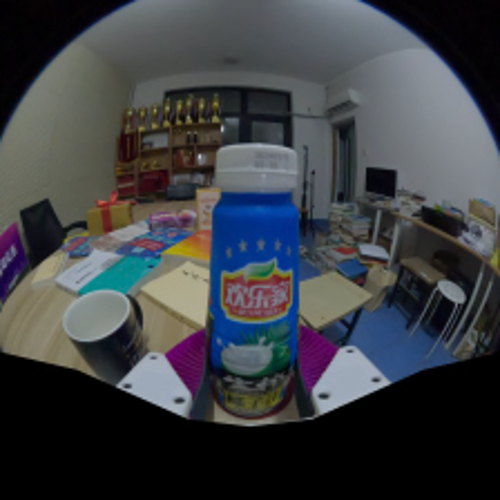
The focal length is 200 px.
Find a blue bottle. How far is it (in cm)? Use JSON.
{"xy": [253, 324], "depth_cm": 9.0}
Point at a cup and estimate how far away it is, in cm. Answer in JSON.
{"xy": [106, 327], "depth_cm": 16.7}
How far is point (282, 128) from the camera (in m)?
3.114
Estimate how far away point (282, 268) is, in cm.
8.8
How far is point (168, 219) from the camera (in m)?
0.781
